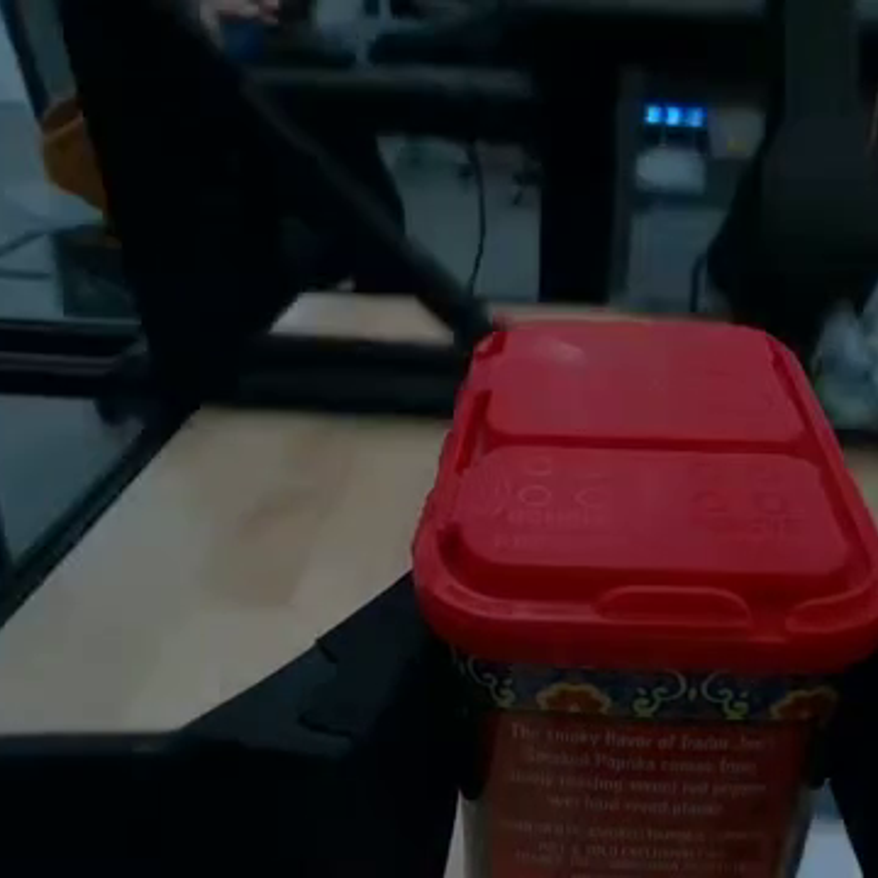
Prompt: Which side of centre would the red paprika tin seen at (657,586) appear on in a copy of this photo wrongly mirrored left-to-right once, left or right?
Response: Left.

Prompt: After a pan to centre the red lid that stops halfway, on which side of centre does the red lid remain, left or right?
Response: Right.

